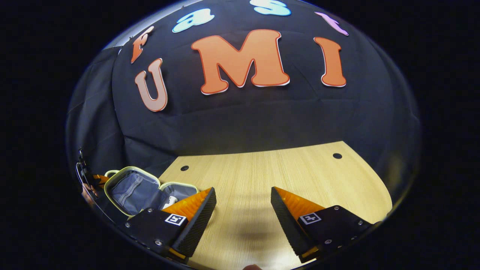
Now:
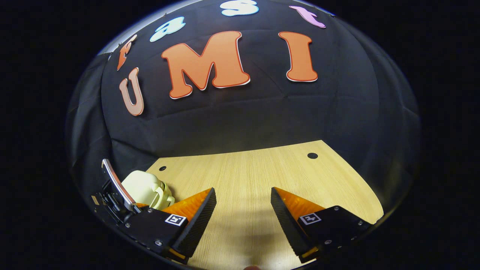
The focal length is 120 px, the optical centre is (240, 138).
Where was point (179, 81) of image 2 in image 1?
[213, 76]
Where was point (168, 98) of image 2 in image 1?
[199, 93]
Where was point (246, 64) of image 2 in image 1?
[286, 65]
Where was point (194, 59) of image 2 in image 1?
[231, 54]
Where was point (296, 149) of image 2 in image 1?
[321, 149]
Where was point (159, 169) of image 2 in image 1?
[181, 169]
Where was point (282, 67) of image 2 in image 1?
[317, 71]
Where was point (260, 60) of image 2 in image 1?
[298, 62]
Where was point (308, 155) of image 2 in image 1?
[333, 155]
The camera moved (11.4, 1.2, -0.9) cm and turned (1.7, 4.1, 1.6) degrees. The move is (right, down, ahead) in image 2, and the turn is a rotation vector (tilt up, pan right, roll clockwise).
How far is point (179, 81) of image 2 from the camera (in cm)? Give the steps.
Match in image 1: (213, 76)
Lens distortion: too large to triangulate
Estimated depth ≈ 41.2 cm
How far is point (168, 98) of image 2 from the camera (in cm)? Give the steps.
Match in image 1: (199, 93)
Lens distortion: too large to triangulate
Estimated depth ≈ 45.6 cm
